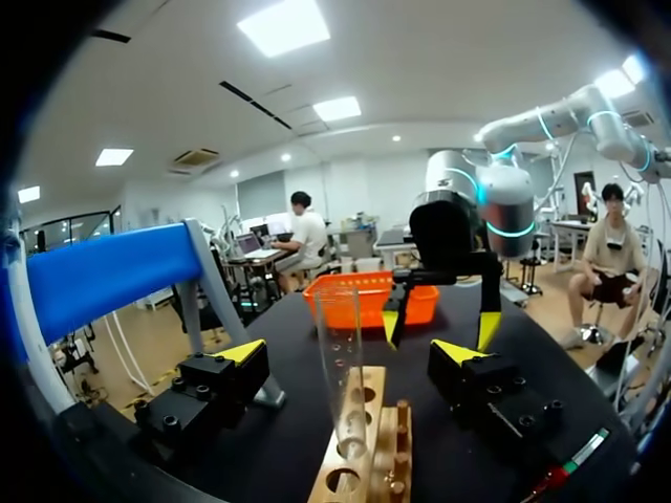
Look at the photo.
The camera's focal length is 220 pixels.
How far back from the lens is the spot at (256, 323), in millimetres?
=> 545 mm
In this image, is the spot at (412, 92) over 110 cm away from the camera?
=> yes
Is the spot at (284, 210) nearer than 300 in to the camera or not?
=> yes
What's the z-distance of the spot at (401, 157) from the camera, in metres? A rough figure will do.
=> 4.80 m
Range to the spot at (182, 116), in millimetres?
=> 1726 mm
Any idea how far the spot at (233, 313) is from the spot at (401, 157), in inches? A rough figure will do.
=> 214 in
